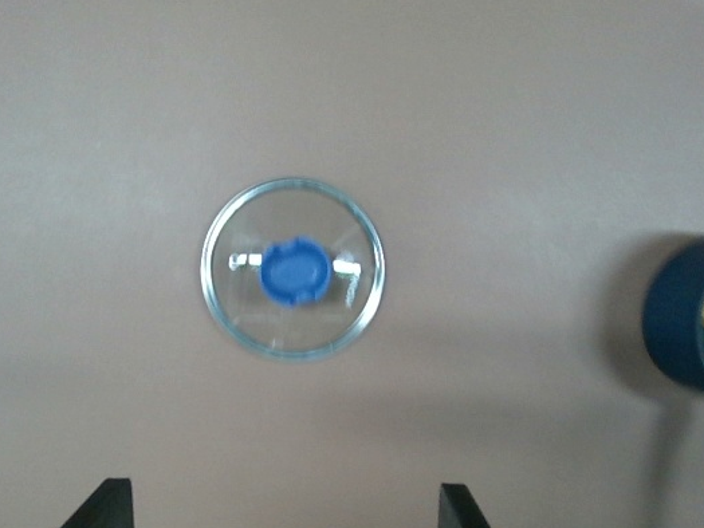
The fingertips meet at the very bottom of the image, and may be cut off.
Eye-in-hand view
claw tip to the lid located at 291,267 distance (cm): 29.8
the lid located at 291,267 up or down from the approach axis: up
